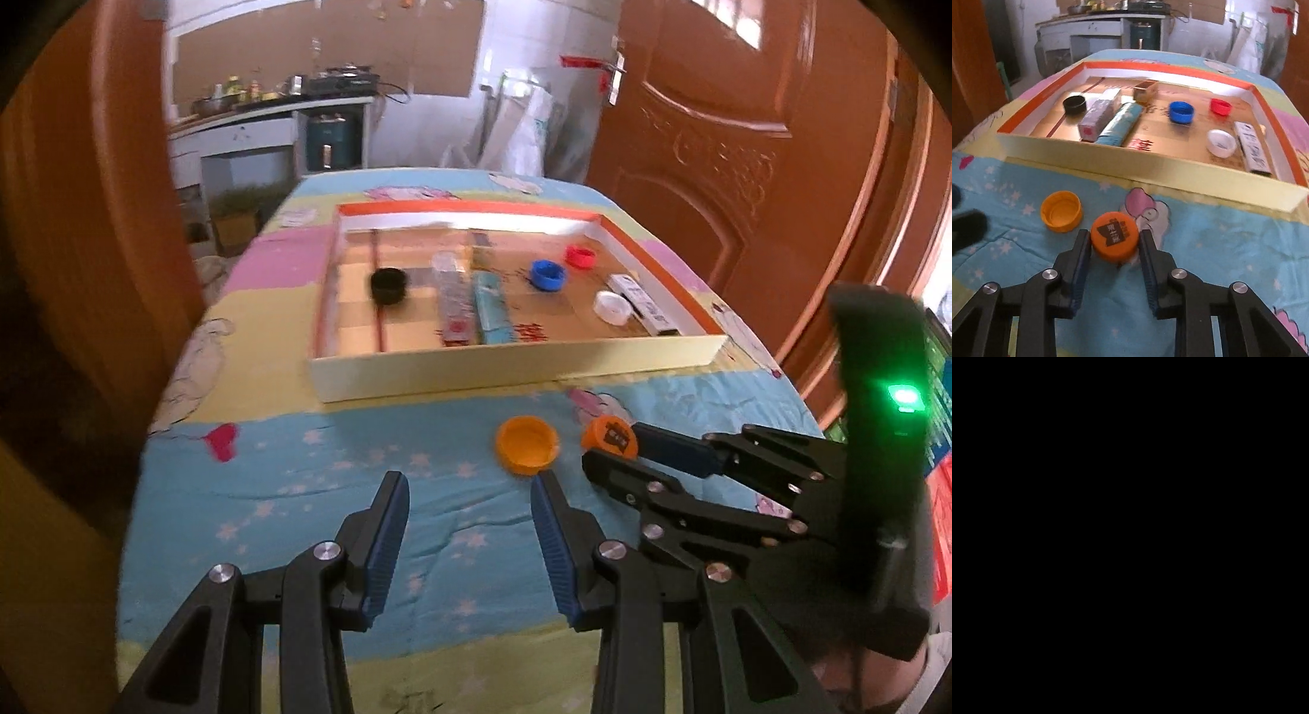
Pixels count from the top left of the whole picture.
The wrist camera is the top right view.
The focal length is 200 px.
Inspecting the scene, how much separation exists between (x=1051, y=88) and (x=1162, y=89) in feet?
0.53

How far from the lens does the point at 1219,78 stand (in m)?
0.28

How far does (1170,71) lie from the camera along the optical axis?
0.29 m

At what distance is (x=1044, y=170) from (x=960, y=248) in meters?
0.12

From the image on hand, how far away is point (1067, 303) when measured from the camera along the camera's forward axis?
6.5 centimetres

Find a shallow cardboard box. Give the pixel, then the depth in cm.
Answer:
(1153, 173), 15.5 cm

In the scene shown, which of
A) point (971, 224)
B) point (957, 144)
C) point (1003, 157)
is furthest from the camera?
point (957, 144)

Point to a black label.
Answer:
(1114, 234)

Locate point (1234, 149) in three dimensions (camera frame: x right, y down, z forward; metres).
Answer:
(0.103, -0.028, 0.180)

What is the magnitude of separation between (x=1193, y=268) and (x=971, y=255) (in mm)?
168

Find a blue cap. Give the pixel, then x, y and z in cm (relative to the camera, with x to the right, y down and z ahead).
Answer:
(1181, 112), at (6.1, -7.8, 22.4)

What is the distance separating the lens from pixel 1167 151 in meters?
0.19

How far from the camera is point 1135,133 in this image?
0.685 ft

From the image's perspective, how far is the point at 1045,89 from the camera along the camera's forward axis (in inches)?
9.24

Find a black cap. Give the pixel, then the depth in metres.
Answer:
(1074,103), 0.235 metres

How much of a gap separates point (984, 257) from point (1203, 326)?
152 millimetres

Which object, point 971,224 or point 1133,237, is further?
point 1133,237

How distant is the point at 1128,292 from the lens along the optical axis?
0.354 ft

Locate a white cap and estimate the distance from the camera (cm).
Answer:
(1220, 143), 18.9 cm

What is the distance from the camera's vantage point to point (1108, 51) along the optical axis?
1.682ft

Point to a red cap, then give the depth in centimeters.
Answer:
(1220, 106), 22.3 centimeters

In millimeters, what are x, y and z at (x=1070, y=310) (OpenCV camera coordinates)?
(-22, 51, 64)

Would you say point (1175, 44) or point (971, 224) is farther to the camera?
point (1175, 44)
